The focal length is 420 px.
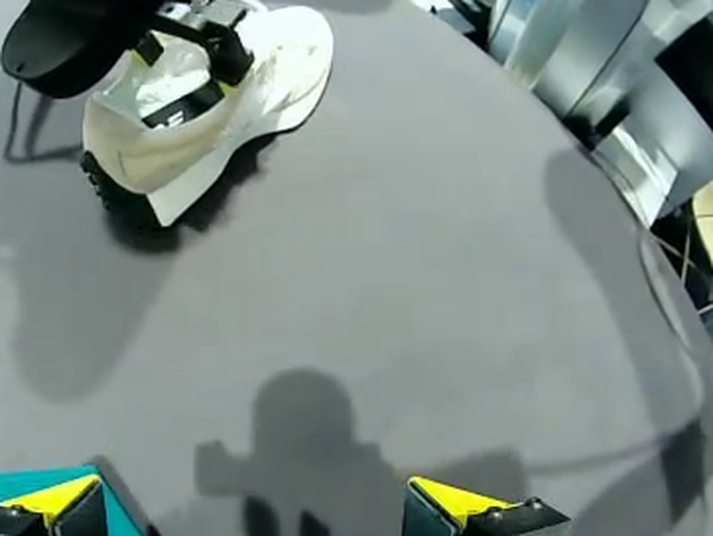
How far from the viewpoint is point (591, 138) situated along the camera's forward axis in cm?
81.8

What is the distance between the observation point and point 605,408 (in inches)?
13.19

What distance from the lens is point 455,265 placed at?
0.353 meters

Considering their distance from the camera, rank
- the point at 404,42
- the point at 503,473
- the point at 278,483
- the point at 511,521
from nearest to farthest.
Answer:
the point at 511,521 < the point at 278,483 < the point at 503,473 < the point at 404,42

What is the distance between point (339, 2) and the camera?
1.603 ft

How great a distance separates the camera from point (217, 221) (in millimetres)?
325

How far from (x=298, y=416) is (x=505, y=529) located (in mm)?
230

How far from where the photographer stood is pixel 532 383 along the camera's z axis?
32.7 centimetres

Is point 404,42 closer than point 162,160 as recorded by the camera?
No

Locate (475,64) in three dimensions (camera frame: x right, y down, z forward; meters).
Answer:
(0.163, -0.265, 0.481)

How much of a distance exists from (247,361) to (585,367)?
30.6cm

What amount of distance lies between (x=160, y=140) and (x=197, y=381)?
0.173m

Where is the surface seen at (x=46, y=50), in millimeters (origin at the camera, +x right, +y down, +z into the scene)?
(-136, -113, 138)

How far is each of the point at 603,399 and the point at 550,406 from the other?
2.87 inches

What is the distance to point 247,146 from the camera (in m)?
0.360

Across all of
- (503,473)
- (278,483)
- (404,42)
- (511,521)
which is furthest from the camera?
(404,42)

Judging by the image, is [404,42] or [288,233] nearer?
[288,233]

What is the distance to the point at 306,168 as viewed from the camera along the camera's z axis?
362 millimetres

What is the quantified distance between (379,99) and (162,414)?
14.22 inches

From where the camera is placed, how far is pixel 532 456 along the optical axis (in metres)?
0.303

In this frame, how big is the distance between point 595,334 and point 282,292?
30.3cm

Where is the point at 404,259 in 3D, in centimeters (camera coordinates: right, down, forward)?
(4.0, -0.8, 34.5)

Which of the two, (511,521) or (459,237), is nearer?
(511,521)
